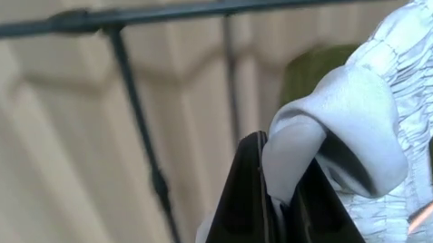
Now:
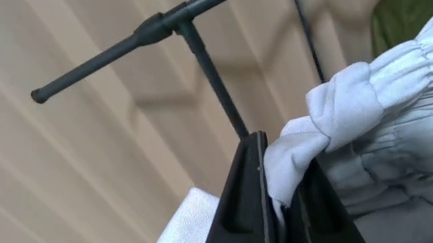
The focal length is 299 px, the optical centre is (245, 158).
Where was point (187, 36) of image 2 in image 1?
[112, 39]
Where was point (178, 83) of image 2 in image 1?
[85, 71]
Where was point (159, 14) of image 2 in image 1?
[84, 11]
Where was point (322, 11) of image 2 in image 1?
[248, 52]
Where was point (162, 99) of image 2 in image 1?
[63, 83]
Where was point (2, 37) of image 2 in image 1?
out of view
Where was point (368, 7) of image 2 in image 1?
[285, 61]
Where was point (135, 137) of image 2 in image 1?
[15, 112]
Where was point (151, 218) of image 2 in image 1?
[12, 205]
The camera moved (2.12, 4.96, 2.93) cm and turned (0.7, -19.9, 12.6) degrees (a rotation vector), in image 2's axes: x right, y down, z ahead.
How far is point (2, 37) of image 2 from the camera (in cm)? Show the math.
Same point in image 1: out of view, so can't triangulate
Estimated depth ≈ 67.8 cm
